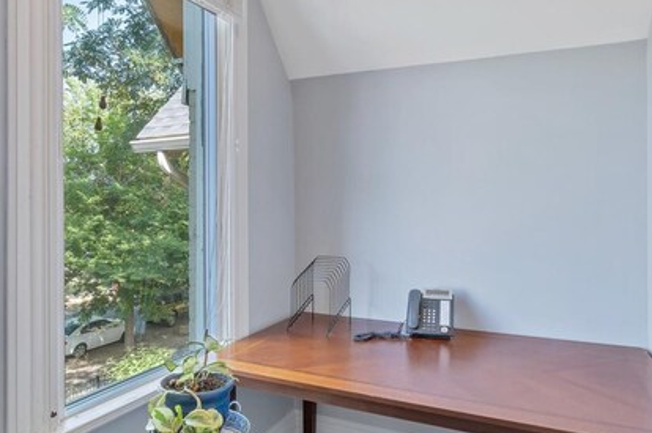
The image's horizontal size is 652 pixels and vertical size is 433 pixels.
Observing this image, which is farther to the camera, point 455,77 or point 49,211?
point 455,77

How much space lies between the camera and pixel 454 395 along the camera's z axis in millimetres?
1241

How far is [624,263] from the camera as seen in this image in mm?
1612

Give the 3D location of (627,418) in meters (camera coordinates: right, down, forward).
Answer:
(0.78, 0.52, 1.08)

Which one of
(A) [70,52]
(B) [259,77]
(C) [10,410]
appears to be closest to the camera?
(C) [10,410]

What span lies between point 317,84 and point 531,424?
1.72 meters

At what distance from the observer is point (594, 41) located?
5.38 ft

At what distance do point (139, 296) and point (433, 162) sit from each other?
131 centimetres

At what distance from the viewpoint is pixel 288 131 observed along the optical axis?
2.20 meters

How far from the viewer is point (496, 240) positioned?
1.82m

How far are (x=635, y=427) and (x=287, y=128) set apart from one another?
1.79 m

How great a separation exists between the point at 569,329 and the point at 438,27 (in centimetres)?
135

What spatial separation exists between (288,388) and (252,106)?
1184 millimetres

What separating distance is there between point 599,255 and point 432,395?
3.08 ft

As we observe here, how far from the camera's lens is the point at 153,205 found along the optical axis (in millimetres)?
1524

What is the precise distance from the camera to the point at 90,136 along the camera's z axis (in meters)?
1.30

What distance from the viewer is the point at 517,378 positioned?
1.35 m

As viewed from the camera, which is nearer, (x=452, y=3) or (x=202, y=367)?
(x=202, y=367)

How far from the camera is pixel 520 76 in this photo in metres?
1.78

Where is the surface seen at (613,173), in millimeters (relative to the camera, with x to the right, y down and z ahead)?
(1114, -165, 1627)

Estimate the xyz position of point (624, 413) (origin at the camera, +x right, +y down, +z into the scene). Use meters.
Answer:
(0.79, 0.52, 1.11)

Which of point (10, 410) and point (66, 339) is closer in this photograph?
point (10, 410)

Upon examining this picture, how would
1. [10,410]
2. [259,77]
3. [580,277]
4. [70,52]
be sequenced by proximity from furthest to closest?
[259,77]
[580,277]
[70,52]
[10,410]
